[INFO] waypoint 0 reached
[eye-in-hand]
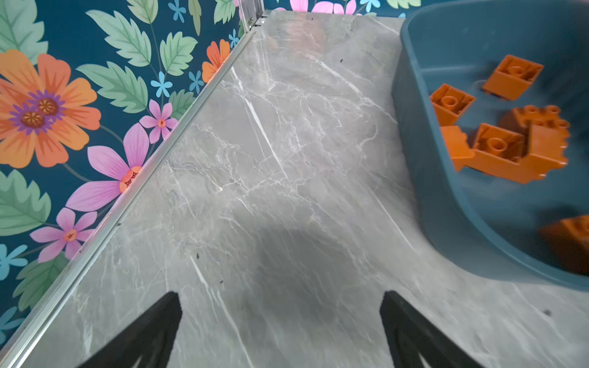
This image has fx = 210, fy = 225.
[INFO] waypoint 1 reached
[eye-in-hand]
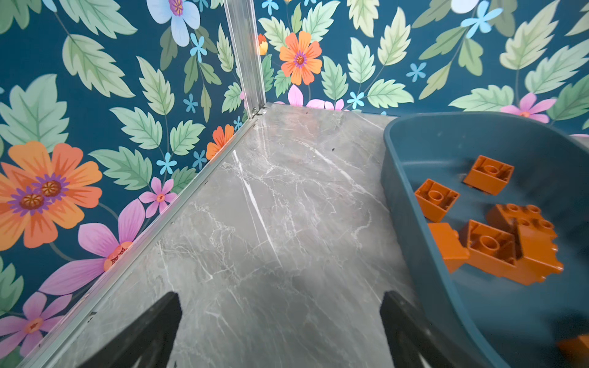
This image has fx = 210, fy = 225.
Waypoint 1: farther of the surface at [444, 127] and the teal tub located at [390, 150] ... The surface at [444, 127].
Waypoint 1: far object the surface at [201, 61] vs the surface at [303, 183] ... The surface at [201, 61].
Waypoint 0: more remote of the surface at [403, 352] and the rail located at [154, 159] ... The rail located at [154, 159].
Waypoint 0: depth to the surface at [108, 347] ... 63mm.
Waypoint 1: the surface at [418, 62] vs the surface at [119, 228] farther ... The surface at [418, 62].
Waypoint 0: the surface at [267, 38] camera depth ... 355mm.
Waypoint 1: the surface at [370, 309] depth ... 172mm.
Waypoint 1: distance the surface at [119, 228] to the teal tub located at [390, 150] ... 338mm.
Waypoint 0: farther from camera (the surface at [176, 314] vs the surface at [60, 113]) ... The surface at [60, 113].
